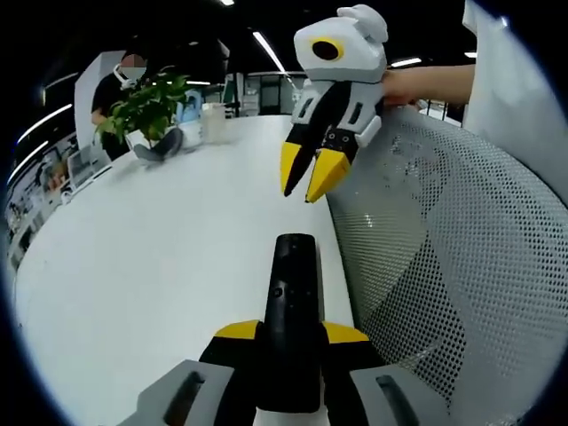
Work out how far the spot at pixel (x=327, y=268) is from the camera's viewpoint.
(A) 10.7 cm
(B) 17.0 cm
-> B
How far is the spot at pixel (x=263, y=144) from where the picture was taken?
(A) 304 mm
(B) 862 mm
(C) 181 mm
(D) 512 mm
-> D
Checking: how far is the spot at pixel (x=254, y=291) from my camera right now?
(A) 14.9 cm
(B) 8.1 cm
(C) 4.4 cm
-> A
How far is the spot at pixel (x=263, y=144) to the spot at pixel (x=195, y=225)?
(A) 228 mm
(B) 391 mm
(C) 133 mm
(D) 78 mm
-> B
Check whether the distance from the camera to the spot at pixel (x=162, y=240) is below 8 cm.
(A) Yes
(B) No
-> B
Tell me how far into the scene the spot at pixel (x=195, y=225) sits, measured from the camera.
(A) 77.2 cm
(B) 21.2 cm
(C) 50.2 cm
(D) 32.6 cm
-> B
